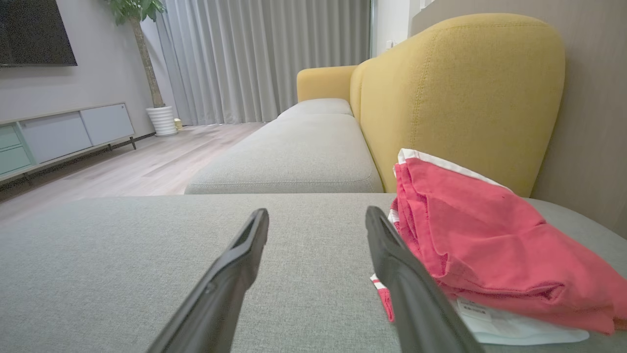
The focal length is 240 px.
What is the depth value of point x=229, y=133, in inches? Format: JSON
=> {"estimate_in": 121.6}
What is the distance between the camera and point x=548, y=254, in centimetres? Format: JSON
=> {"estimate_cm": 19.9}
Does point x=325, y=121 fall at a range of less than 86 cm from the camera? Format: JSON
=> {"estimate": false}
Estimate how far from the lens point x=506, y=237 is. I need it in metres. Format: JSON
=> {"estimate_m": 0.207}
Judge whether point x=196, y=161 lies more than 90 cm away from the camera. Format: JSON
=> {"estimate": true}
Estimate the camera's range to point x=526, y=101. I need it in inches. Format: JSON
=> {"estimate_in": 17.5}
